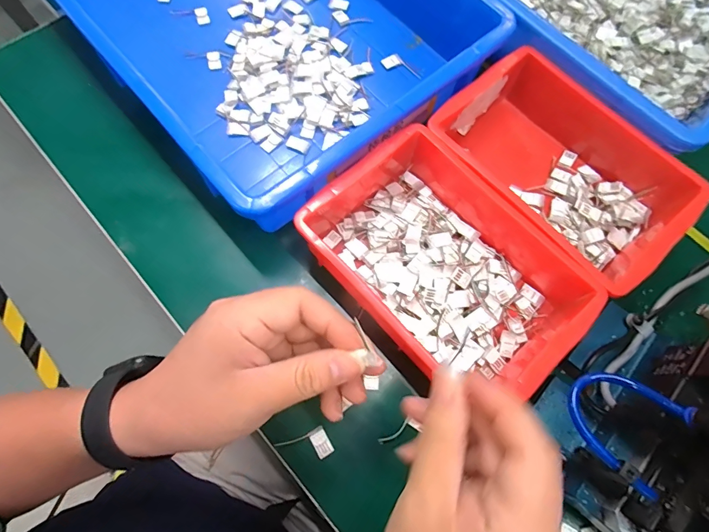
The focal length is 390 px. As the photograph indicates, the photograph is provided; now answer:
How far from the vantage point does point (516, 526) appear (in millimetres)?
155

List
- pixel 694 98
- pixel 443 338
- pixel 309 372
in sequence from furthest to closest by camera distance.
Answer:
pixel 694 98, pixel 443 338, pixel 309 372

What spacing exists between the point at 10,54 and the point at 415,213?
41.4 cm

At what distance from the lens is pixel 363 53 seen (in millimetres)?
387

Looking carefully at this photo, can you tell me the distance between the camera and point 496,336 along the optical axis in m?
0.307

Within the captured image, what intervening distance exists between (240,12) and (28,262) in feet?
4.907

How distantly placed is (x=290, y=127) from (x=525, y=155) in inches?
8.71

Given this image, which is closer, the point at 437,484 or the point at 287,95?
the point at 437,484

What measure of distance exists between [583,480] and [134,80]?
418 mm

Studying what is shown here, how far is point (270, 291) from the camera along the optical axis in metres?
0.210

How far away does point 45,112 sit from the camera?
1.186 feet

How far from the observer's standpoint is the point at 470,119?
1.144ft

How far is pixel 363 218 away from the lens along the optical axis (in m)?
0.332

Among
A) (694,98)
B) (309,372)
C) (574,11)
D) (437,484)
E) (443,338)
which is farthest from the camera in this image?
(574,11)

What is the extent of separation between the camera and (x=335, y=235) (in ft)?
1.096

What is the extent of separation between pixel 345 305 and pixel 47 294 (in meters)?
1.713

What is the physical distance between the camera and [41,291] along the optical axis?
151.1 cm

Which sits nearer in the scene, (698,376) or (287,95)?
(698,376)

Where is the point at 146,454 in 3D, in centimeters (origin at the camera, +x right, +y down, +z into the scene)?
(-11.3, 10.2, 21.1)

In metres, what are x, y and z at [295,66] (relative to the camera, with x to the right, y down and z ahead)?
(-0.056, -0.191, 0.372)

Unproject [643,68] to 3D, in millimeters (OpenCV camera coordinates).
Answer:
(281, -192, 378)

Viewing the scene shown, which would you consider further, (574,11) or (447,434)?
(574,11)
